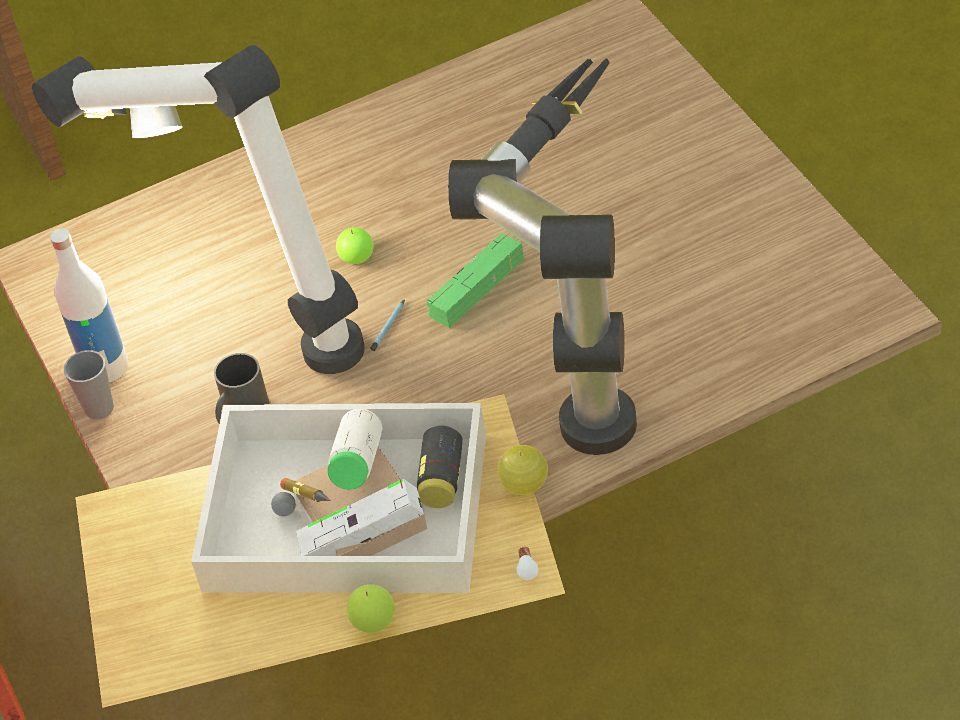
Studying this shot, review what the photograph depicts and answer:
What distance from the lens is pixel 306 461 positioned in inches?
139.72

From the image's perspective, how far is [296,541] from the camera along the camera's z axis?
135.68 inches

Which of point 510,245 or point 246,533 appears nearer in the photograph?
point 246,533

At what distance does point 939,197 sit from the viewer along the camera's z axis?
4.636 meters

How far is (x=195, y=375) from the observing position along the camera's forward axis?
3700mm

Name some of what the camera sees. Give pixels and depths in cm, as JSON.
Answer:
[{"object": "ball", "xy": [283, 504], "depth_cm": 345.5}, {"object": "jar", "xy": [439, 466], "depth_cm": 343.4}]

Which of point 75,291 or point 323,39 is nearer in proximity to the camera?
point 75,291

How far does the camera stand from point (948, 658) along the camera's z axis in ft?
12.813

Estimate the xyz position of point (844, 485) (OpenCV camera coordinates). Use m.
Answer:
(0.661, 0.227, 4.176)

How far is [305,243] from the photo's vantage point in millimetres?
3510

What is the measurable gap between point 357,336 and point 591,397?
0.443m

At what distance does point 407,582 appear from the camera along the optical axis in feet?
10.972

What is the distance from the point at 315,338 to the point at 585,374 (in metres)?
0.488

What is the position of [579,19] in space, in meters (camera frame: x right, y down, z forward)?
(0.181, -0.618, 4.184)

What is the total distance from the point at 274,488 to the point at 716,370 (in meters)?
0.708

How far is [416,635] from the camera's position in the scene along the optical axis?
159.86 inches

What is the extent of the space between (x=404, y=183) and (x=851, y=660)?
1.115 metres
